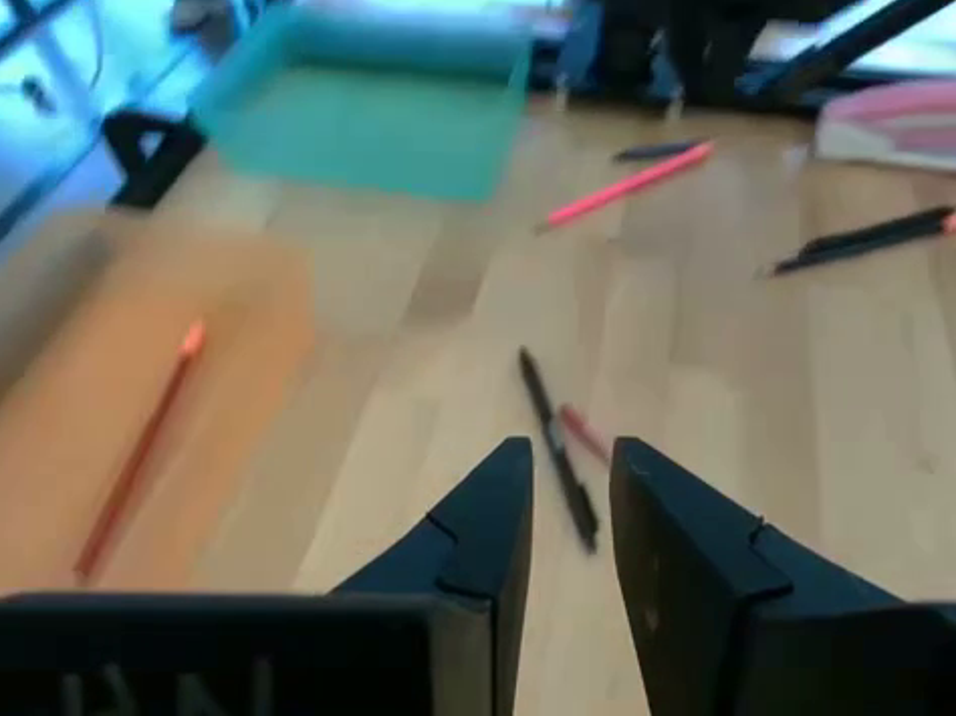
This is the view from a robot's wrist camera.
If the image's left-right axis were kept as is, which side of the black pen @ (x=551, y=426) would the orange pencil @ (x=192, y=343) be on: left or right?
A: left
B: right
A
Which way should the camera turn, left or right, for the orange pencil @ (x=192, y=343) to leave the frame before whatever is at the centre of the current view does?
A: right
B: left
A
